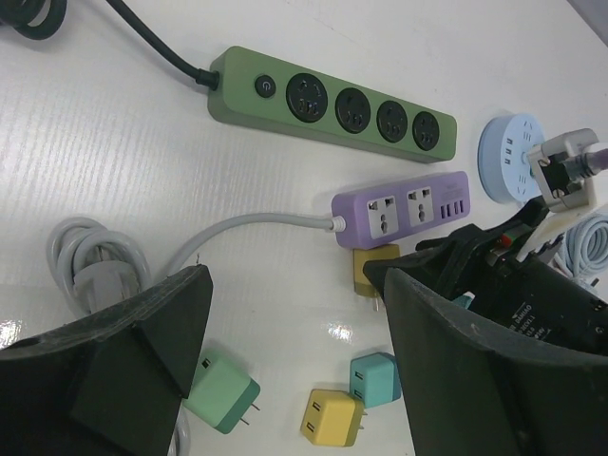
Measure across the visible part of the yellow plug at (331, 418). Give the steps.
Actual span ≈ 5.0 cm
Endpoints: (305, 411), (359, 426)
Span in pixels = √((359 − 305)² + (426 − 411)²) = 56 px
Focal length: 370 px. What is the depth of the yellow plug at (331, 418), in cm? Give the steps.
Distance from the camera = focal length × actual span ÷ span in pixels = 370 × 5.0 ÷ 56 = 33.0 cm
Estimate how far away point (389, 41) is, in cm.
36.1
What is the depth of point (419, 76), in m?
0.39
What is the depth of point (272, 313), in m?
0.31
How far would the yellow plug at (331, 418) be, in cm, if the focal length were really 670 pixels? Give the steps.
Distance from the camera = focal length × actual span ÷ span in pixels = 670 × 5.0 ÷ 56 = 59.8 cm
